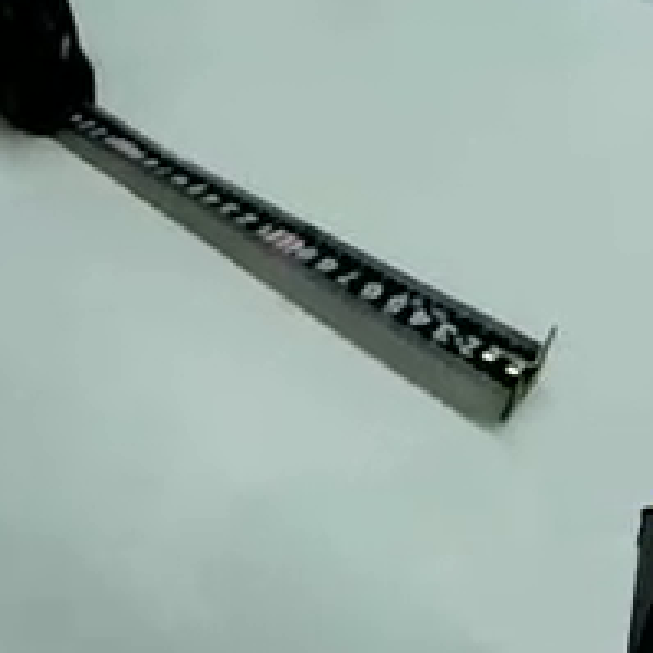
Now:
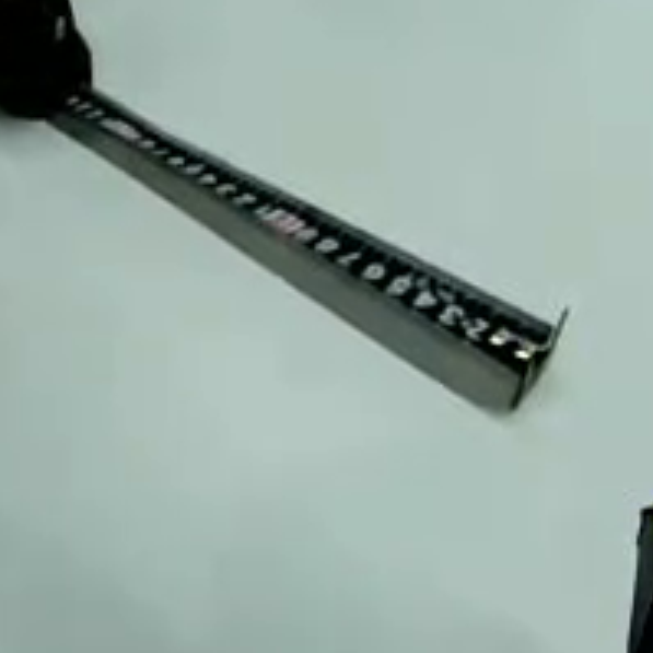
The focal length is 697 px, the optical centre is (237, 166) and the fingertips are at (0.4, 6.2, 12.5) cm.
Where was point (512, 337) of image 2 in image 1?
[503, 353]
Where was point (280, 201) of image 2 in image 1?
[281, 221]
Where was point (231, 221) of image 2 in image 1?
[234, 240]
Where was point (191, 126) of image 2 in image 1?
[193, 145]
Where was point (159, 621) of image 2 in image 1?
[165, 621]
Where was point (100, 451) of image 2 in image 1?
[106, 458]
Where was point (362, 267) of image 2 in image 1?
[360, 286]
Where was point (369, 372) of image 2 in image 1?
[363, 386]
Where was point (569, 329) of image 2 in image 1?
[556, 346]
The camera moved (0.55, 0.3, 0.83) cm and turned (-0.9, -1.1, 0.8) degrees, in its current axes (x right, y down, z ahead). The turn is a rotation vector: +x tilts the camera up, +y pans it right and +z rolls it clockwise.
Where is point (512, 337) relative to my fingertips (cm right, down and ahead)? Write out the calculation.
In image 1: (503, 353)
Lens distortion: too large to triangulate
Estimated depth ≈ 18.9 cm
Right of the camera ≈ 8.1 cm
Down from the camera ≈ 5.0 cm
From the fingertips = (right, down, depth) - fingertips = (8.1, 5.0, 18.9) - (0.4, 6.2, 12.5) = (7.7, -1.2, 6.4) cm
Between the fingers? no
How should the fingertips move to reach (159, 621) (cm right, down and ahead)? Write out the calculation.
In image 1: (165, 621)
Lens distortion: too large to triangulate
Estimated depth ≈ 14.3 cm
Right of the camera ≈ -1.9 cm
Down from the camera ≈ 11.1 cm
From the fingertips = (right, down, depth) - fingertips = (-1.9, 11.1, 14.3) - (0.4, 6.2, 12.5) = (-2.3, 4.9, 1.8) cm
Between the fingers? no
